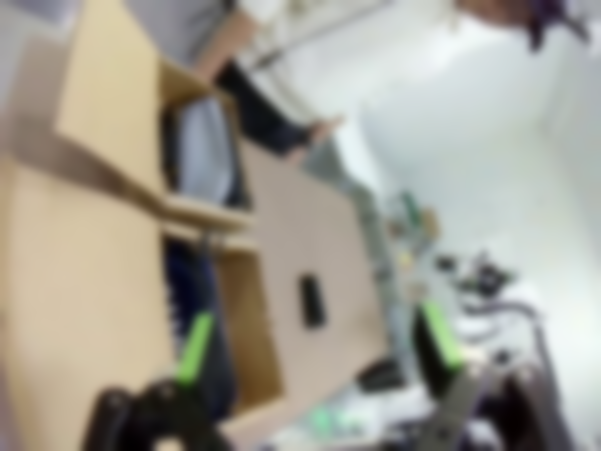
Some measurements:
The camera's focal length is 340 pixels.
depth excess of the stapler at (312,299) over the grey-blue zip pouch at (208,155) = 26.3cm
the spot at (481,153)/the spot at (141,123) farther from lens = The spot at (481,153)
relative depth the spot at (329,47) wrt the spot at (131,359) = 44.3cm
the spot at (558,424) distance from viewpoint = 5.9cm
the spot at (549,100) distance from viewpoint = 249.4cm
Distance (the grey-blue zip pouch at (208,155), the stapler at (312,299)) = 40.4cm
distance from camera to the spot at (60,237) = 21.2cm
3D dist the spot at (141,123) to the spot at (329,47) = 51.3cm
